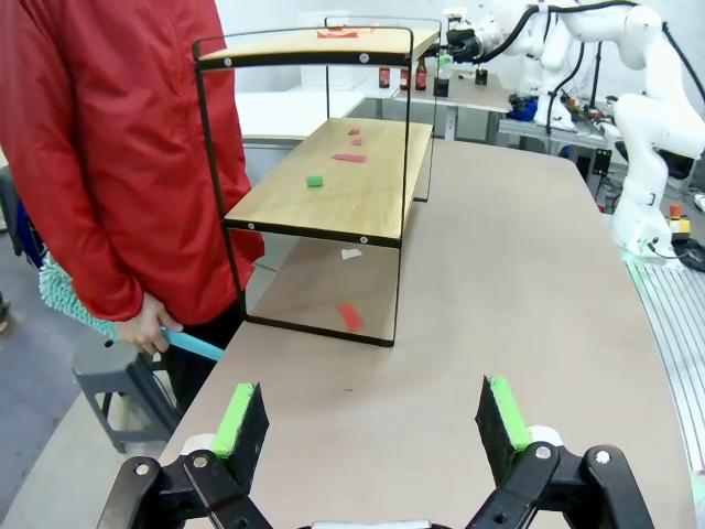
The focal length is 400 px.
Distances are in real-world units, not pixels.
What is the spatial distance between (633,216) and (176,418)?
4.914 ft

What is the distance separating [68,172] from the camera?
0.436 metres

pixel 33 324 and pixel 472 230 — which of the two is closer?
pixel 472 230

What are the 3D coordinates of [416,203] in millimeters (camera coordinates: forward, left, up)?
(788, -117, 137)

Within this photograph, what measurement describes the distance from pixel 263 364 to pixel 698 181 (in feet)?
13.257

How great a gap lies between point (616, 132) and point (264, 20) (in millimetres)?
2189

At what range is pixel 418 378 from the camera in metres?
0.453

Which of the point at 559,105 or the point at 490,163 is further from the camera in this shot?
the point at 559,105

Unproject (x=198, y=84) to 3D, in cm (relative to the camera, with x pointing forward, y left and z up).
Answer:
(34.4, 15.8, 18.5)

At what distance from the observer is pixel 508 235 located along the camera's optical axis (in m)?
0.696

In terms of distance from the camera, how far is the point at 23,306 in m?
1.737

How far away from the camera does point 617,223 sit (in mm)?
916

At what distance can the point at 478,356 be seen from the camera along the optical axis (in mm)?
477

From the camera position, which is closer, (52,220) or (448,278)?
(52,220)

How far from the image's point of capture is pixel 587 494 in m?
0.076

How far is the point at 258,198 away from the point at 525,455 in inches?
17.04

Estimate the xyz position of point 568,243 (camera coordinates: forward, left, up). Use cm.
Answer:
(67.9, -39.4, 5.4)

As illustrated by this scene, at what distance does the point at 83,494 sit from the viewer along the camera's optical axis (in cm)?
101.6

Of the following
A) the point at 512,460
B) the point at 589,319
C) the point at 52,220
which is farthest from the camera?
the point at 589,319

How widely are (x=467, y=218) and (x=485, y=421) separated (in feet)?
2.167

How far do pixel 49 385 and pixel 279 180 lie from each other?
1664 mm

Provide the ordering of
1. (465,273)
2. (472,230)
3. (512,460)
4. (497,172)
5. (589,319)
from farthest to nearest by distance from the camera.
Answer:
(497,172) > (472,230) > (465,273) > (589,319) > (512,460)

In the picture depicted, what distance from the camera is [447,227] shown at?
0.716 metres
